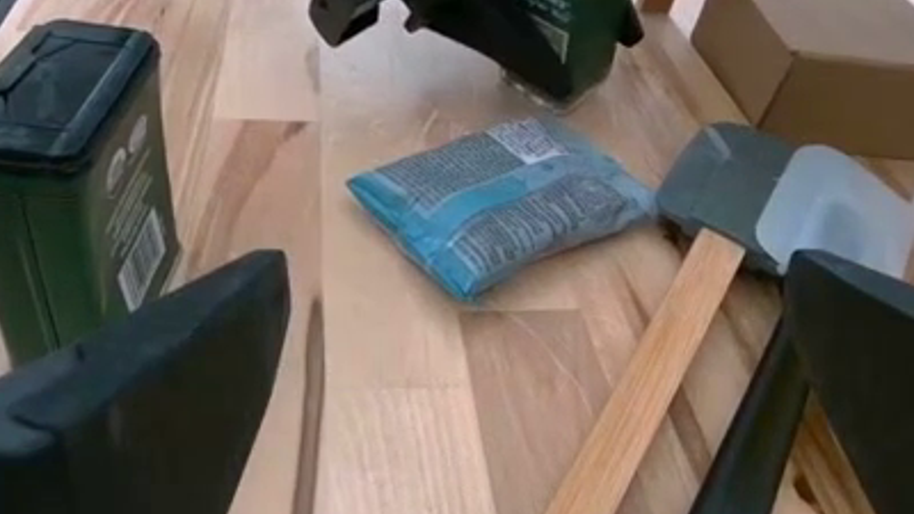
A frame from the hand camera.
In an upside-down mirrored copy of this picture, flipped only top to bottom, which half holds the part of the dark spice tin near x=58, y=188: left or right?
Left
If air were blown at the cardboard box near x=842, y=51 from the outside inward toward the photo's middle, which way would the cardboard box near x=842, y=51 be pushed, right or left?
Left
If a robot told to pick up whichever of the wooden-handled spatula near x=752, y=199 or the blue packet near x=492, y=199 is on the left grabbed the wrong one, which did it grab?
The wooden-handled spatula
Scanning the photo from the right edge inward, does the blue packet near x=492, y=199 show up later than the wooden-handled spatula near x=752, y=199?
Yes
If this photo were rotated a quarter turn clockwise, which part would the dark spice tin near x=58, y=188 end up in, bottom or top?
Top
